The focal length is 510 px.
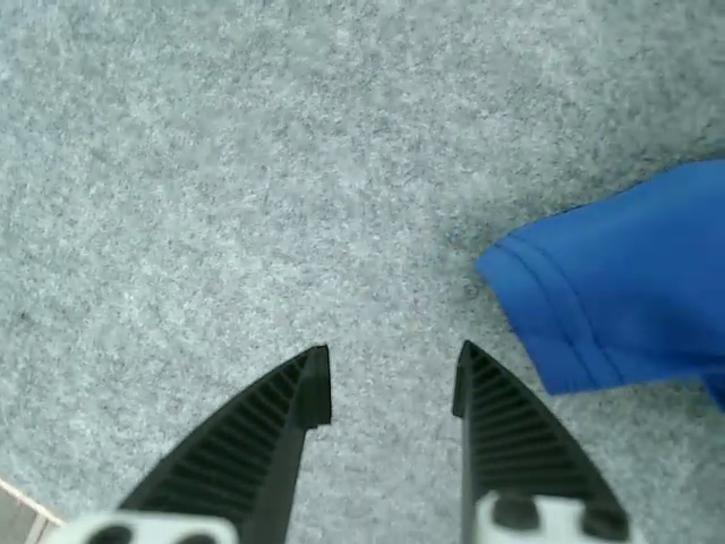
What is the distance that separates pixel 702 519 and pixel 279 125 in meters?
0.222

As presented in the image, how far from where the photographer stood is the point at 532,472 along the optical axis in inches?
3.35

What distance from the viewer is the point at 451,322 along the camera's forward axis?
7.92 inches

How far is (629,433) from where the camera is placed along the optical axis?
192 mm

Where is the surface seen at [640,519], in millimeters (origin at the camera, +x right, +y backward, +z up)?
(106, -193, -93)

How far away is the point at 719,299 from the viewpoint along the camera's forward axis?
5.99 inches

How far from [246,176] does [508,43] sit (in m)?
0.113

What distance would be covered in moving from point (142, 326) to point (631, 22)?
22.6 cm

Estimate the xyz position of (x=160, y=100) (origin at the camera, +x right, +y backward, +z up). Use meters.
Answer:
(-0.084, -0.215, 0.072)

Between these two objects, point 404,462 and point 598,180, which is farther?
point 404,462

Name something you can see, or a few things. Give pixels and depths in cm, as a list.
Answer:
- blue shirt (612, 285): 16.4 cm

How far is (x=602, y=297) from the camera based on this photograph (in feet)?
0.544

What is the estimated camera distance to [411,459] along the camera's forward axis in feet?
0.684

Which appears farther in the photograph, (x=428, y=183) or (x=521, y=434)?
(x=428, y=183)

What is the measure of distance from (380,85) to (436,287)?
0.081 meters

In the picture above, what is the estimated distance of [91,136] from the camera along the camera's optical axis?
0.727 ft

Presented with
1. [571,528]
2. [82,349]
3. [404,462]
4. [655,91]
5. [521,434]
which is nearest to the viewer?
[571,528]

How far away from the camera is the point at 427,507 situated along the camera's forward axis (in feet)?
0.686
